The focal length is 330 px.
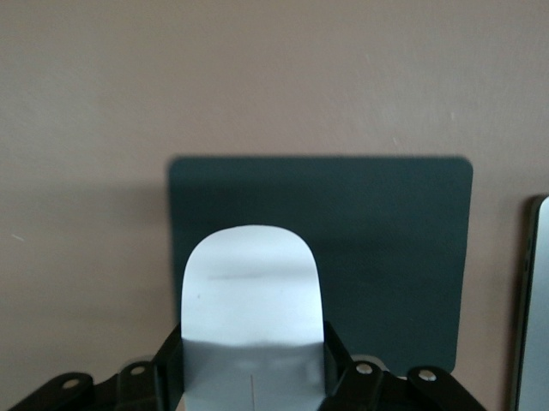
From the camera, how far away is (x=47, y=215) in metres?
0.23

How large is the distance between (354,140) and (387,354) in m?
0.15

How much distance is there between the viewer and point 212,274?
133 millimetres

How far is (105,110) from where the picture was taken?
211mm

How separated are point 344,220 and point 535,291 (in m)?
0.13

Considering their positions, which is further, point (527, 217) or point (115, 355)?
point (115, 355)

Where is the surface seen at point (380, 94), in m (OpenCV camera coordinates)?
(0.063, -0.070, 0.202)

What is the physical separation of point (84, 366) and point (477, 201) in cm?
30.0

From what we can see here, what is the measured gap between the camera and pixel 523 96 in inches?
7.82

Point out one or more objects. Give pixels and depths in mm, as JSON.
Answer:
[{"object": "mouse", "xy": [253, 317], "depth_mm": 130}]

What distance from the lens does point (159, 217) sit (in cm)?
22.3

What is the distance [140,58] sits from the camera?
20.4 centimetres

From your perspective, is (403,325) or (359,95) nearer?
(359,95)

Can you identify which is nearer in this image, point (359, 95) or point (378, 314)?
point (359, 95)

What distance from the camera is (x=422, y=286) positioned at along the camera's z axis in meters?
0.22

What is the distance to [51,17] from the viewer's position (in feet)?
0.66

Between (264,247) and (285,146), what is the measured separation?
9.3 cm

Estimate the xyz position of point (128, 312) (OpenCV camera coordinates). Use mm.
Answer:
(-106, 74, 235)
